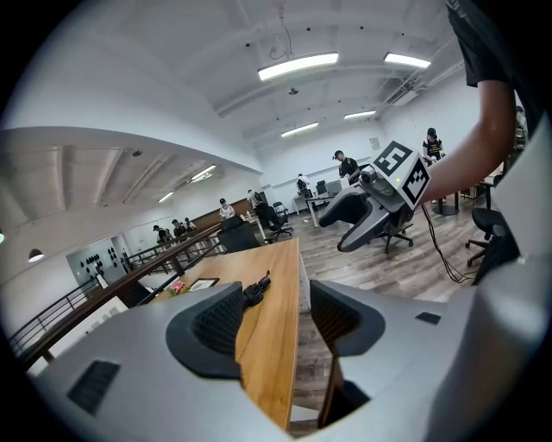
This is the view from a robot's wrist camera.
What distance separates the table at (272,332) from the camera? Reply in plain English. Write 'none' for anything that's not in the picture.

About 31.3 cm from the camera.

